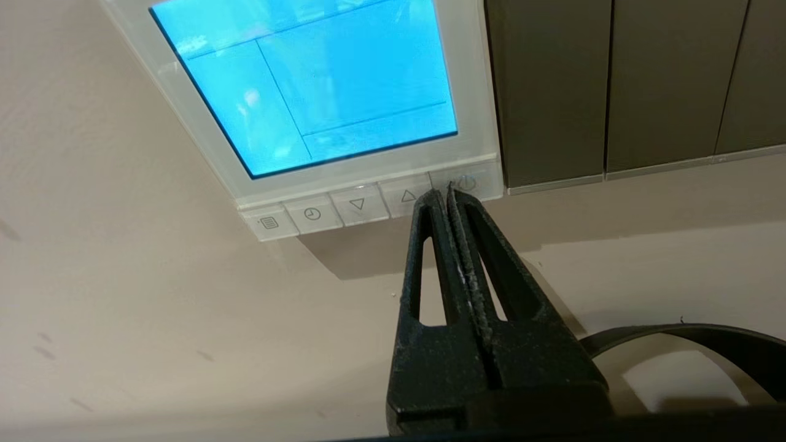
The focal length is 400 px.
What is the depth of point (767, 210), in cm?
14.4
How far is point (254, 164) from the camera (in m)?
0.12
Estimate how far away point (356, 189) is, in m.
0.12
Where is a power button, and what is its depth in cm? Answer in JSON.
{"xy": [472, 182], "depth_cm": 11.7}
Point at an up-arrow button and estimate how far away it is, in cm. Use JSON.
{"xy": [404, 197], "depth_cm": 12.3}
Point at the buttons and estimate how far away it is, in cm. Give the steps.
Location: (334, 209)
Edge pixels: (250, 227), (502, 177)
Span in the image = √((502 − 250)² + (227 − 177)²) = 257 px
True span ≈ 8.2 cm
Depth = focal length × true span / span in the image = 400 × 8.2 / 257 = 12.8 cm
